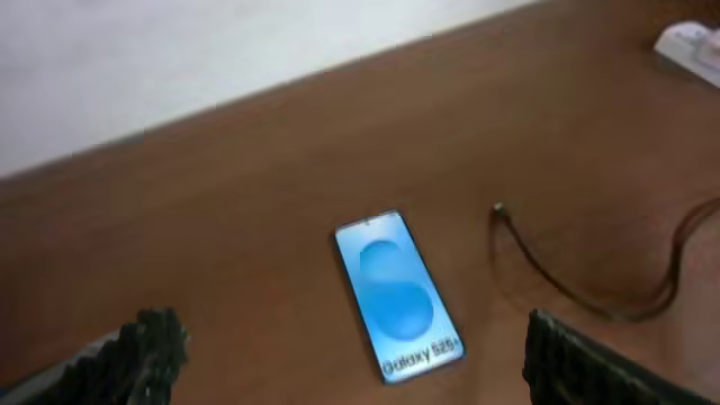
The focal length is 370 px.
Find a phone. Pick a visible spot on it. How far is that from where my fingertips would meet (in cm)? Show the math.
Where the fingertips would meet: pixel (357, 332), depth ≈ 9.5 cm
Phone: pixel (416, 342), depth ≈ 31.7 cm
Ahead = object depth − fingertip depth = 31.7 − 9.5 = 22.2 cm
Right of the fingertips ≈ 5.0 cm
Down from the fingertips ≈ 8.7 cm
Total distance = √(ahead² + right² + down²) = √(22.2² + 5.0² + 8.7²) = 24.4 cm
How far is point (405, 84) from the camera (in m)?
0.529
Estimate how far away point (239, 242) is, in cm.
39.7
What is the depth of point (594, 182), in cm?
40.4
